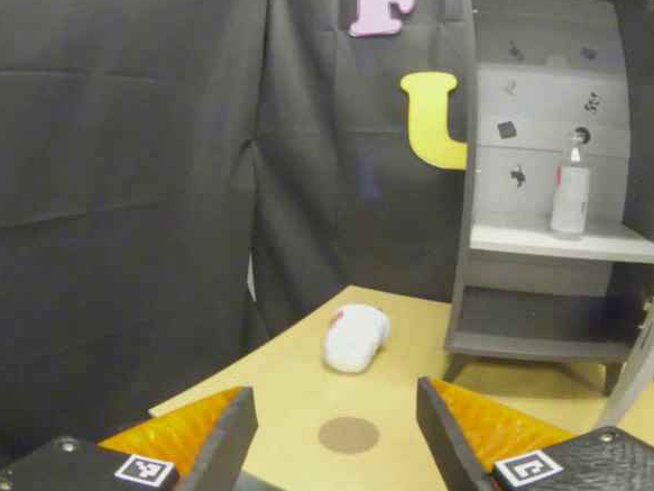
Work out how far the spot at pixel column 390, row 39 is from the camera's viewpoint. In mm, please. 943
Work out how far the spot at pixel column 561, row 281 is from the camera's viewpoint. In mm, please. 735
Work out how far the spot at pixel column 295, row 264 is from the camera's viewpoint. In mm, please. 1270
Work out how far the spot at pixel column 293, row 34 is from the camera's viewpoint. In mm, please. 1068
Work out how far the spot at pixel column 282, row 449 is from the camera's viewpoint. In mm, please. 507
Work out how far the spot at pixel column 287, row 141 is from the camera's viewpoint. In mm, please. 1164
